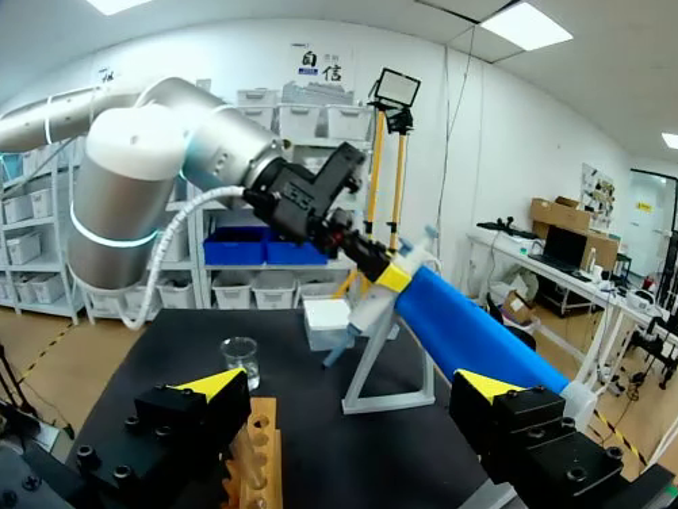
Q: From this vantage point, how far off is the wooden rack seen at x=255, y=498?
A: Somewhere near 192 mm.
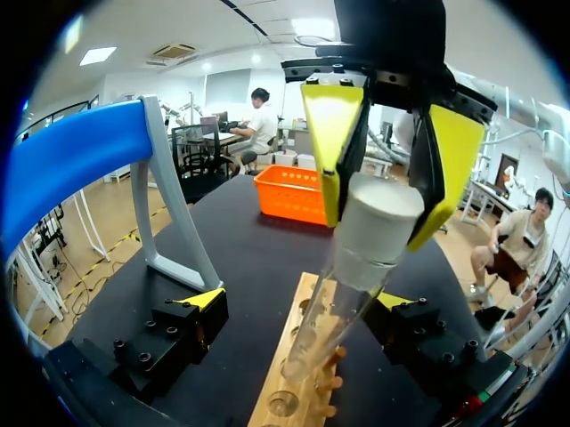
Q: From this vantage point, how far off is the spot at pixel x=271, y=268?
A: Somewhere near 313 mm.
